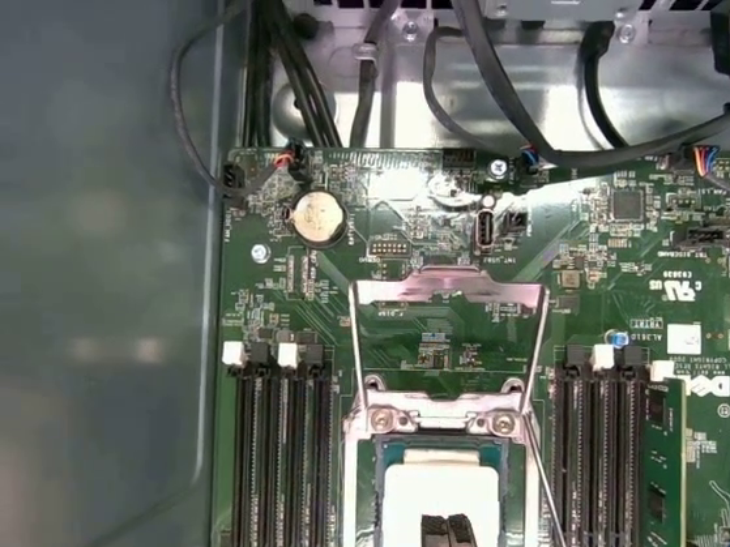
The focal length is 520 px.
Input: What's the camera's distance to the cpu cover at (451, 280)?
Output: approx. 20.5 centimeters
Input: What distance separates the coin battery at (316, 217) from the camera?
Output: approx. 20.2 centimeters
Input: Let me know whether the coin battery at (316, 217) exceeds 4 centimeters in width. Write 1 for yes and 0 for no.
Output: 0
